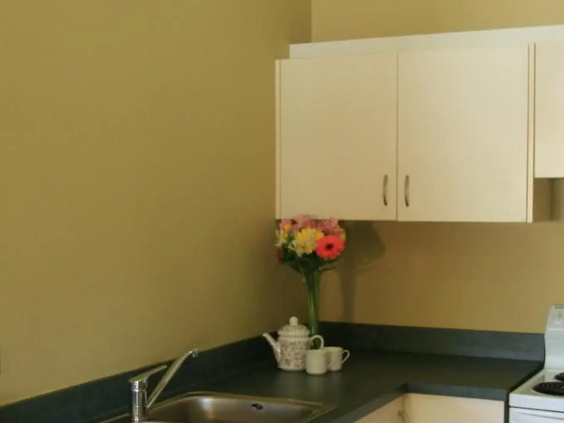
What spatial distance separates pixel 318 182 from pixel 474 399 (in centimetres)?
97

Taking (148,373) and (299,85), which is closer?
(148,373)

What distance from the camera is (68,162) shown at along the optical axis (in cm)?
247

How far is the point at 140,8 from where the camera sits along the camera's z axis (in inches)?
110

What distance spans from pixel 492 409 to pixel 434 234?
0.87 meters

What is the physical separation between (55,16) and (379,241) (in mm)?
1779

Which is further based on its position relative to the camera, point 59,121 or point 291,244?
point 291,244

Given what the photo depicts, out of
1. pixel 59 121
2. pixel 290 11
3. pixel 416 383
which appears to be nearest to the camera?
pixel 59 121

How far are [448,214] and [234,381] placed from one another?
93cm

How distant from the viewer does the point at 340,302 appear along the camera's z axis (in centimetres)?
388

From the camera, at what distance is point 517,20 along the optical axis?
141 inches

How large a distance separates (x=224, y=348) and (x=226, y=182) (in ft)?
1.82

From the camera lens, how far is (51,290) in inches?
94.9

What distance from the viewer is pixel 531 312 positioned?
11.7ft

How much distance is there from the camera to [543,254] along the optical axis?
3.55m

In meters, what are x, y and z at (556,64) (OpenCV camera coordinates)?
(0.88, -0.47, 3.17)

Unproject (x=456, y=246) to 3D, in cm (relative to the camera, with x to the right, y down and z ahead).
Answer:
(66, 13, 368)

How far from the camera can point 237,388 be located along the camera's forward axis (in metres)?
3.02

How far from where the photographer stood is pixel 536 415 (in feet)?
9.70

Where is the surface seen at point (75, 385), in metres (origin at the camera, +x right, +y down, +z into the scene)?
(-0.54, 0.45, 2.48)

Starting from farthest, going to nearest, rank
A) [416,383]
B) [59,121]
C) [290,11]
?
1. [290,11]
2. [416,383]
3. [59,121]

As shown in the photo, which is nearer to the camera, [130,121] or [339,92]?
[130,121]

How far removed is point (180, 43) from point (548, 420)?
1.60m
